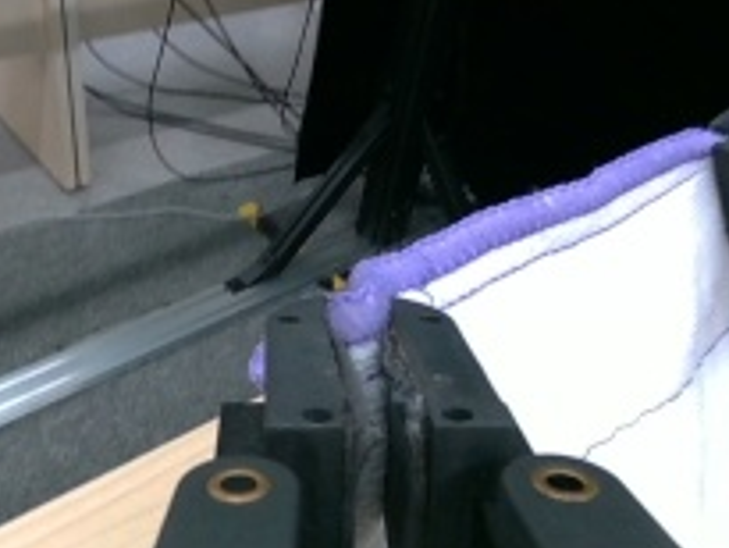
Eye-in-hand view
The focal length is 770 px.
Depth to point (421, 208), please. 65 in
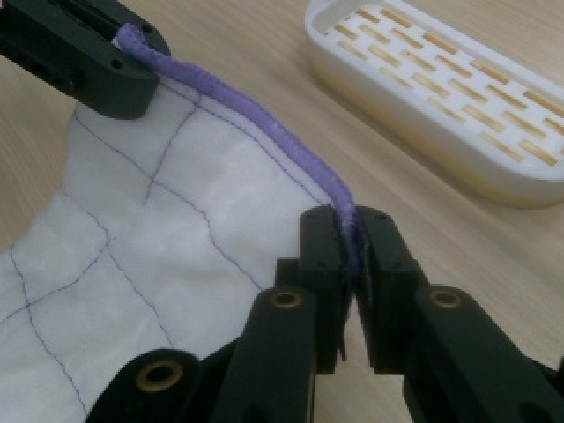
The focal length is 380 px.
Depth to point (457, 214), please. 7 in
